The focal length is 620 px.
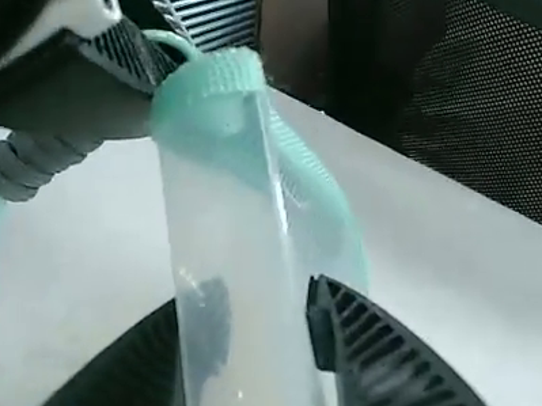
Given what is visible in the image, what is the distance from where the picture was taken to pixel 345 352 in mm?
110

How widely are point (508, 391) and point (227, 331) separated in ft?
1.051

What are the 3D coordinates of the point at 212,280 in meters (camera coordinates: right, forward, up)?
(-0.012, 0.130, -0.016)

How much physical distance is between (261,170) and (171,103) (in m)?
0.026

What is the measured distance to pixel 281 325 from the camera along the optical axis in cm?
12.6

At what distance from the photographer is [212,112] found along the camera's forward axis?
0.449ft

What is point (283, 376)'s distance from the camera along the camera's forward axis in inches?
4.80

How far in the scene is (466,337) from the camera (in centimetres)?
42.3

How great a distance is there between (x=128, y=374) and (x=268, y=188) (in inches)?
1.92

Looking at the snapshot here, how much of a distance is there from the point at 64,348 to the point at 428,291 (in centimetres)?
25.4

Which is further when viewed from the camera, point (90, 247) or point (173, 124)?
point (90, 247)

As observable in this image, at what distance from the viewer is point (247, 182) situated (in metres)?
0.134

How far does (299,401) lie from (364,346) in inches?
0.74

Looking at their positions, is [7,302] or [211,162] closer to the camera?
[211,162]

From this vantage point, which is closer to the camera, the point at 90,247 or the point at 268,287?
the point at 268,287

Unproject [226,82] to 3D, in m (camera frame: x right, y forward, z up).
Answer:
(-0.010, 0.137, 0.027)

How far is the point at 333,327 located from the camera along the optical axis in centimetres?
12.0

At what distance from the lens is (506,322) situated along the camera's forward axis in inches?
17.48

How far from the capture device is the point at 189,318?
0.415 feet

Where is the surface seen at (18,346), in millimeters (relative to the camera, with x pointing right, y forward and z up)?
(-142, 354, -81)

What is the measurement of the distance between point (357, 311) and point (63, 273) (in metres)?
0.326
